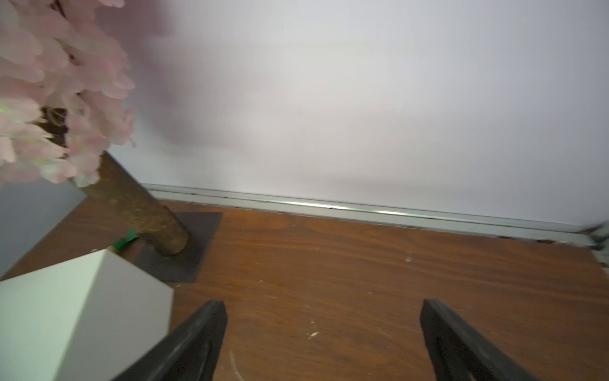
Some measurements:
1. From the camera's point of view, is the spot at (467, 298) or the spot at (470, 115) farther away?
The spot at (467, 298).
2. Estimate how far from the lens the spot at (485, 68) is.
242 mm.
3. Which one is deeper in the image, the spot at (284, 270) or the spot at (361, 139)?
The spot at (284, 270).
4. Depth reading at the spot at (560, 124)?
260 mm.
